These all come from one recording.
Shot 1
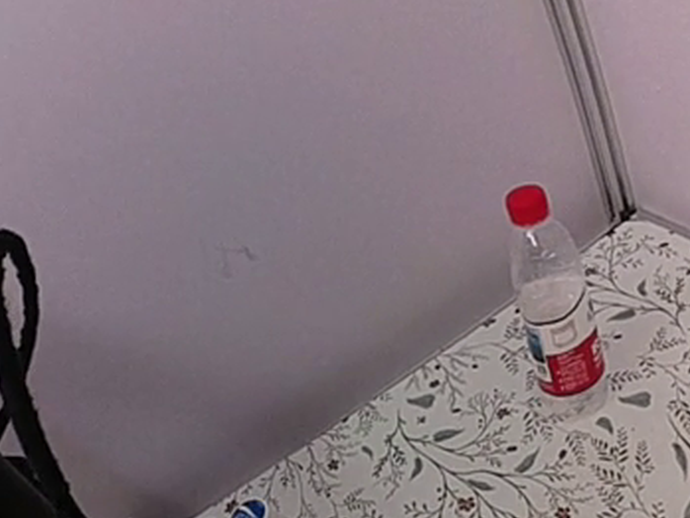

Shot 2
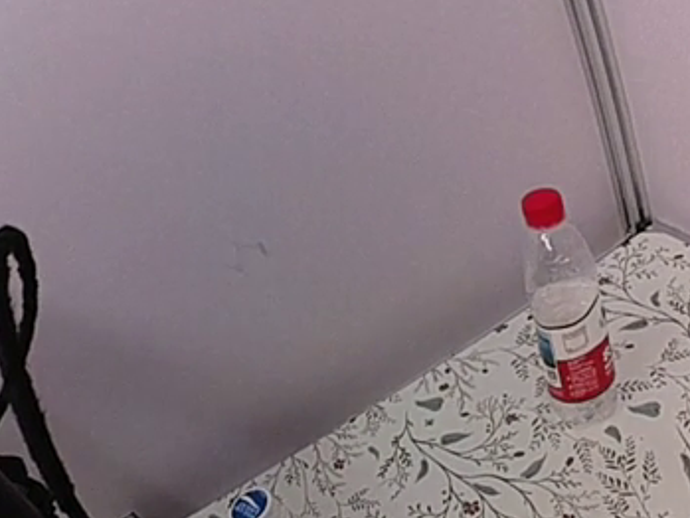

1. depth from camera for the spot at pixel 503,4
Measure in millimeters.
685 mm
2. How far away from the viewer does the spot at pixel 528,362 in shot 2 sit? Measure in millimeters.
678 mm
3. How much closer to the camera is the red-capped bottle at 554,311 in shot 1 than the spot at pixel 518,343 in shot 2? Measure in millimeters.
187 mm
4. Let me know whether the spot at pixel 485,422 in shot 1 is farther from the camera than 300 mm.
yes
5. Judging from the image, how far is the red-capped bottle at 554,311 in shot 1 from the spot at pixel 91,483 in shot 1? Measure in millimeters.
527 mm
